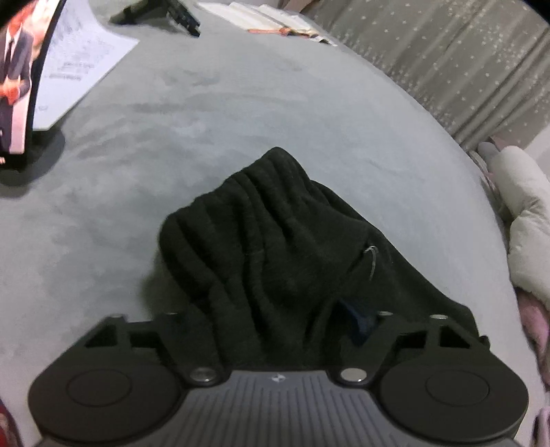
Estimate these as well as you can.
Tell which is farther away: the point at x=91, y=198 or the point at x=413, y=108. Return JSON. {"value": "point at x=413, y=108"}
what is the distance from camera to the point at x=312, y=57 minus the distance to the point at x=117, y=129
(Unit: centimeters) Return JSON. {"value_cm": 39.1}
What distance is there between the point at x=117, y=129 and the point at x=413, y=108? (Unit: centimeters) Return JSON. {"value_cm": 106.7}
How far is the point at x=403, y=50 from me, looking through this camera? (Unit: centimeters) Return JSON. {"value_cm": 150.5}
